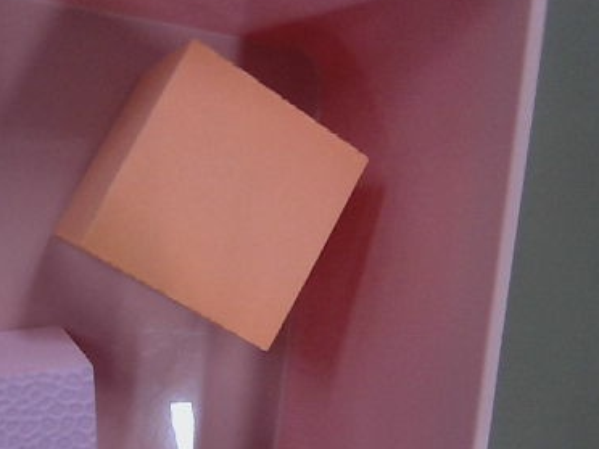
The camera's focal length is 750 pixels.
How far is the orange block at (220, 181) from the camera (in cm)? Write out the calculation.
Physical size: about 6.2 cm
Endpoints: (161, 290), (271, 90)
Apparent size = sqrt((271 - 161)^2 + (290 - 90)^2) = 228 px
Distance = focal length * physical size / apparent size = 750 * 6.2 / 228 = 20.4 cm
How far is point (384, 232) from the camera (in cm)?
22.8
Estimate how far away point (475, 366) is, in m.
0.186
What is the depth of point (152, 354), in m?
0.261
